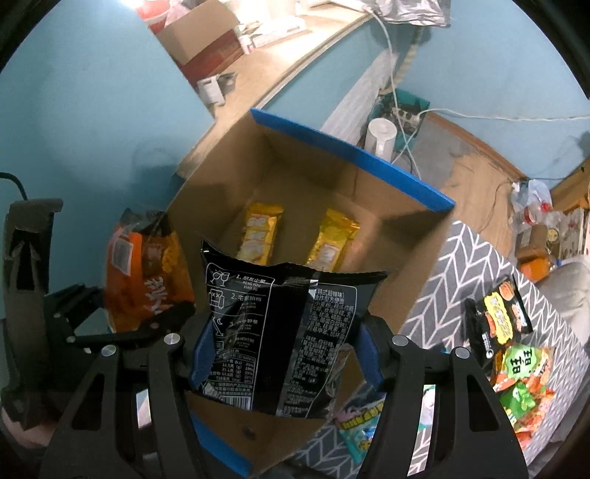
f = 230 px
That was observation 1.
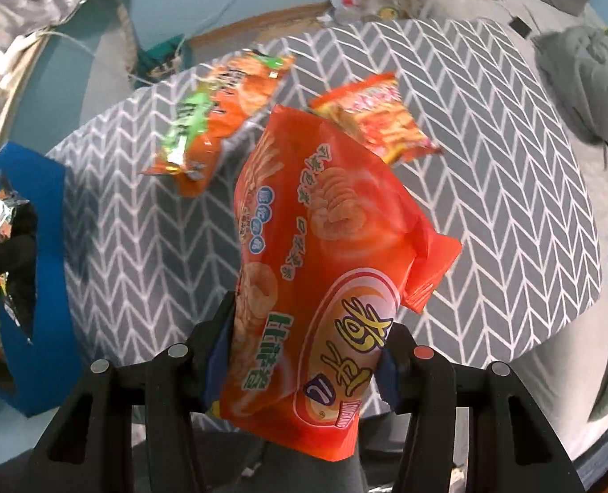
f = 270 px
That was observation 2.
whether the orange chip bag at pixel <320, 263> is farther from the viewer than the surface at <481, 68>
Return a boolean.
false

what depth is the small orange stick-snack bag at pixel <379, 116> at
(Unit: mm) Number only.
202

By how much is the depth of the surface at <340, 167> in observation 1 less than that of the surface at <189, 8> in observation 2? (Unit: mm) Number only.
595

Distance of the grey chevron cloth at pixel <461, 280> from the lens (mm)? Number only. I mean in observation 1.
214

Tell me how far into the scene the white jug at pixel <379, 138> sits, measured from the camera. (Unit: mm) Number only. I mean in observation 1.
770

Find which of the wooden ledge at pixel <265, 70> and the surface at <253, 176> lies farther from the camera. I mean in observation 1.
wooden ledge at pixel <265, 70>

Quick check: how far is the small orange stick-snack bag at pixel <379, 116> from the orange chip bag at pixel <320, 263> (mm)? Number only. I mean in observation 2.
172

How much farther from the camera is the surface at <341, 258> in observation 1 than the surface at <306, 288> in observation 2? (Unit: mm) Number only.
160

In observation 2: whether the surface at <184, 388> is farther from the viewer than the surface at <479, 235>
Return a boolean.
false

